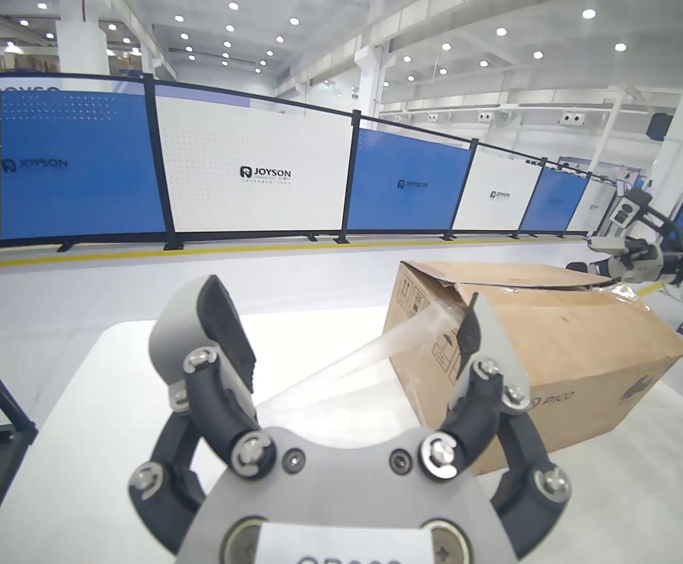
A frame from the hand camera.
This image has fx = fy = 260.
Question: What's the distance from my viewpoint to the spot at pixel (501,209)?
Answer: About 319.2 centimeters.

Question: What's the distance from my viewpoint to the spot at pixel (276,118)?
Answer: About 188.3 centimeters.

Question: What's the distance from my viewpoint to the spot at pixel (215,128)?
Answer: About 176.3 centimeters.

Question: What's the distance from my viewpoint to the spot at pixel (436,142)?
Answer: About 247.5 centimeters.

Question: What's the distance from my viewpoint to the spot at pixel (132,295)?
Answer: About 141.0 centimeters.

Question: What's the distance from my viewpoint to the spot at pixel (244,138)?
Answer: About 186.4 centimeters.

